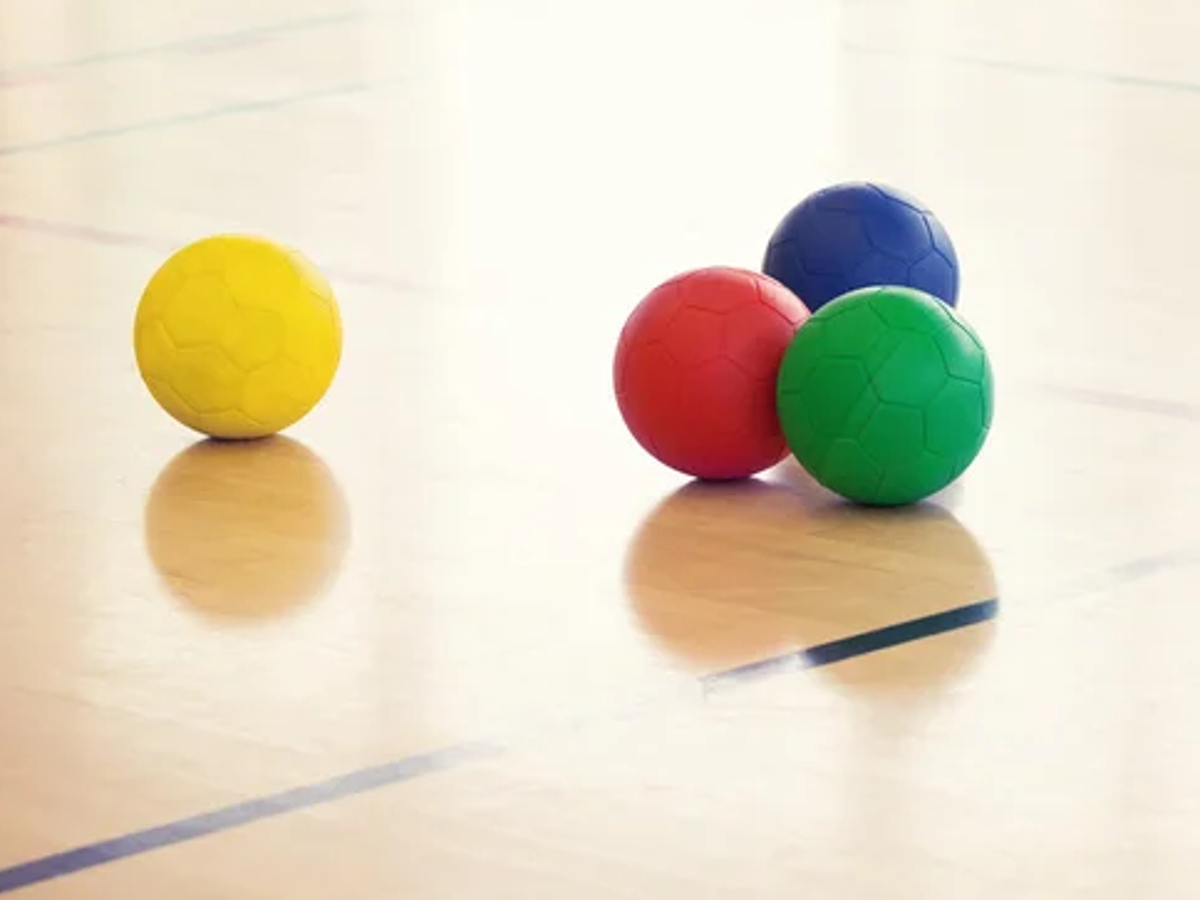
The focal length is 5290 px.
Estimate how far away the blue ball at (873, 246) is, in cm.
916.0
